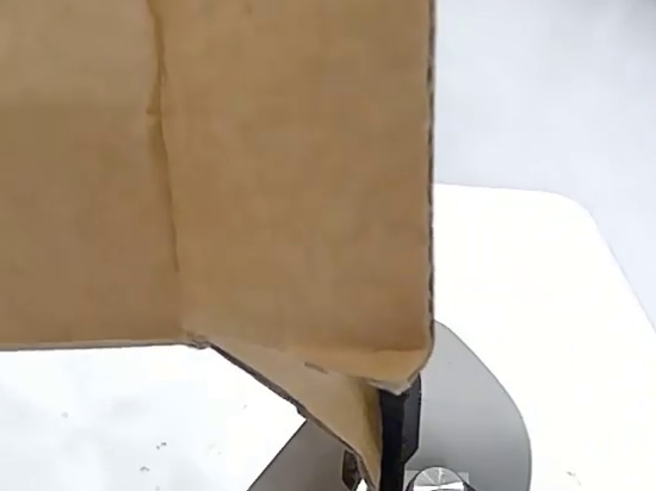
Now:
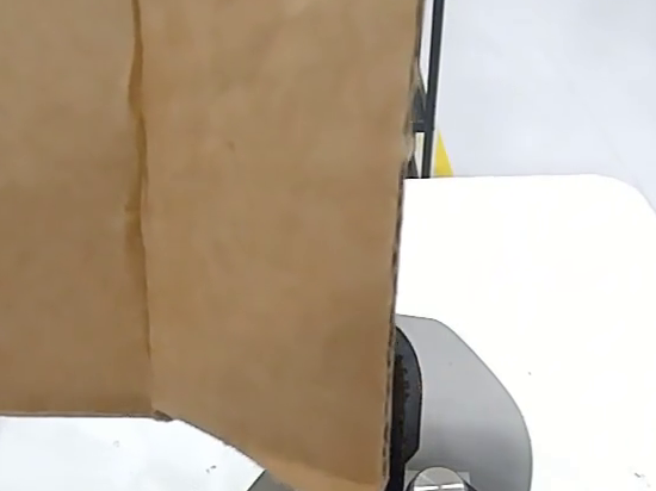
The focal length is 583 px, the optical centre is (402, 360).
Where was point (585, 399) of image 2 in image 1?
[525, 403]
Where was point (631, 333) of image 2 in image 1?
[572, 344]
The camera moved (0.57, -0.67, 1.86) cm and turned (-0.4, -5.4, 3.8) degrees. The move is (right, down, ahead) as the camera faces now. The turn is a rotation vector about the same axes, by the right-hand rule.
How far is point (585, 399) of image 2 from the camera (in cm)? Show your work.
Match in image 1: (525, 403)
Lens distortion: small
Without the rotation = (525, 403) rotated by (0.4, 5.4, -3.8) degrees = (586, 390)
Shift in y = 390 - 399 = -9 px, too small to triangulate
Depth ≈ 44.6 cm
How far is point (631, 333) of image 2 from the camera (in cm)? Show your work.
Match in image 1: (572, 344)
Lens distortion: small
Without the rotation = (572, 344) rotated by (0.4, 5.4, -3.8) degrees = (632, 326)
Shift in y = 326 - 333 = -7 px, too small to triangulate
Depth ≈ 49.1 cm
